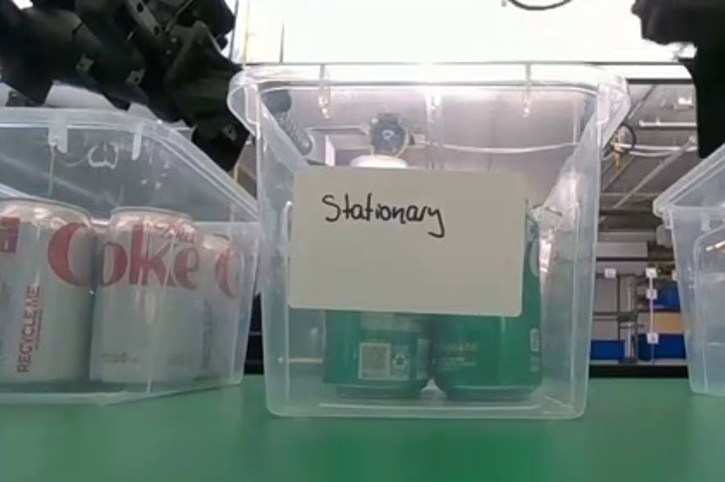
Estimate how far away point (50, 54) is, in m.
0.412
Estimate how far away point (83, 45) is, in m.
0.405
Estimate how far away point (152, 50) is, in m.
0.386
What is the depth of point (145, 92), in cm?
40.4
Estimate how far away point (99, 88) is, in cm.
42.3
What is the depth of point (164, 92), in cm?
42.8
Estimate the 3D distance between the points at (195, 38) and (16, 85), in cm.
15.2
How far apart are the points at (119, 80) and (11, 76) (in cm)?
8.6
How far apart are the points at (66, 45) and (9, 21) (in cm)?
5.9
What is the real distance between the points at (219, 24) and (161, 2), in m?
0.051
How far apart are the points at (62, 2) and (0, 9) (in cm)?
4.5
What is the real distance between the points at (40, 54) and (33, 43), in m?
0.008
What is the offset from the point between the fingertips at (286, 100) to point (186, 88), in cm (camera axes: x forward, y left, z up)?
-2.0, 6.4, 0.2
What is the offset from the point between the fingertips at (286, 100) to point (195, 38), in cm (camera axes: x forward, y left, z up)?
-2.0, 5.8, 3.7
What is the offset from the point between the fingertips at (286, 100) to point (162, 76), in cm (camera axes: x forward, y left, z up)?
-1.2, 8.5, 1.3
